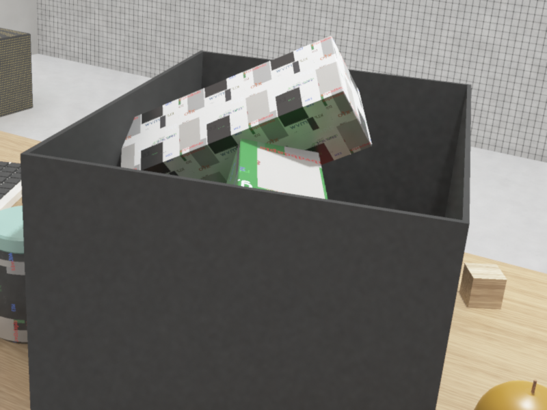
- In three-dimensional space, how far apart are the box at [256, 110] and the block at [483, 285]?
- 0.338 m.
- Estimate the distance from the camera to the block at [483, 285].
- 0.855 m.
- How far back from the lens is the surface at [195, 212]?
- 0.537 m.
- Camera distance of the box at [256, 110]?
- 0.673 m.
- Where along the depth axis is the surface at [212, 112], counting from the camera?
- 0.696 m.
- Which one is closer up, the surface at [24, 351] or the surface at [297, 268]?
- The surface at [297, 268].
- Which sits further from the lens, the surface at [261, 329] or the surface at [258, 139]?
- The surface at [258, 139].
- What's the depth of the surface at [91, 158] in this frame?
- 0.658 m.
